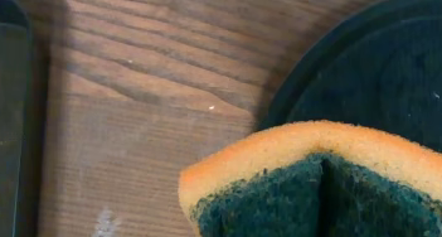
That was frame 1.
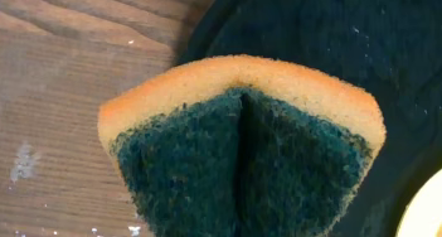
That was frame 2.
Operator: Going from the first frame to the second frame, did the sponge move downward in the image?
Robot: no
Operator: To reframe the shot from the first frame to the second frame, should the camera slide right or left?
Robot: right
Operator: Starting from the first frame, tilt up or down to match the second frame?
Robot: down
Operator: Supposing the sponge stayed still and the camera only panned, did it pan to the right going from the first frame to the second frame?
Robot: yes
